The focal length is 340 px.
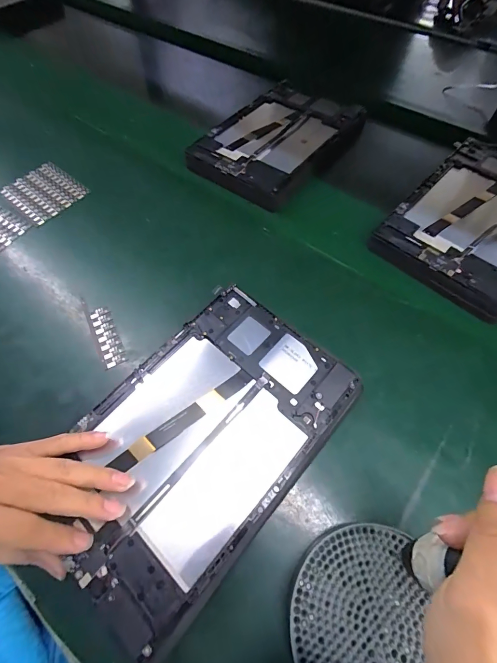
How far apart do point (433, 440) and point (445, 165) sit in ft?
1.14

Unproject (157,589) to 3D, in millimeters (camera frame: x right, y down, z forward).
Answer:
(-60, 167, 229)

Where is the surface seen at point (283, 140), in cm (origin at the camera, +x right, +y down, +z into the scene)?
(4.9, -27.0, 46.4)

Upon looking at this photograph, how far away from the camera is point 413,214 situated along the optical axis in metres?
0.39

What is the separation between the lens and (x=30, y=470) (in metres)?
0.23

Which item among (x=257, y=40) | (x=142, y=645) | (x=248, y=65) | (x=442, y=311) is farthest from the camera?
(x=257, y=40)

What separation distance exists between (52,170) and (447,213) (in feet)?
1.67

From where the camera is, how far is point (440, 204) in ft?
1.31

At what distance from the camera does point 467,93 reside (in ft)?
1.86

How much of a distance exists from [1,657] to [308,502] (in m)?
0.24

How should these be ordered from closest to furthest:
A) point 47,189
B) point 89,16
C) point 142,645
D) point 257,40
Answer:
point 142,645 → point 47,189 → point 89,16 → point 257,40

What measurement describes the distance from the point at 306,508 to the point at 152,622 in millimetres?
125

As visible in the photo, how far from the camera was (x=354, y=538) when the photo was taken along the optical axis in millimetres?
256

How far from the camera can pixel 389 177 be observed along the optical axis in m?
0.48

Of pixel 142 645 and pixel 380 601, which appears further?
pixel 380 601

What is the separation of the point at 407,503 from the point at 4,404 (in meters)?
0.36

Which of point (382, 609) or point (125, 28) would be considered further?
point (125, 28)

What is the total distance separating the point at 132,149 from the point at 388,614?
24.45 inches

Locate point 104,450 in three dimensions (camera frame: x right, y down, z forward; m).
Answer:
(-0.115, 0.094, 0.274)

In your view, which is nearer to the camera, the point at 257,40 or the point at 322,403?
the point at 322,403

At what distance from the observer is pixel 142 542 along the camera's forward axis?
0.788ft

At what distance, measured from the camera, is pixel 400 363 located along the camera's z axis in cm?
32.1

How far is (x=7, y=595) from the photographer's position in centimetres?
27.4
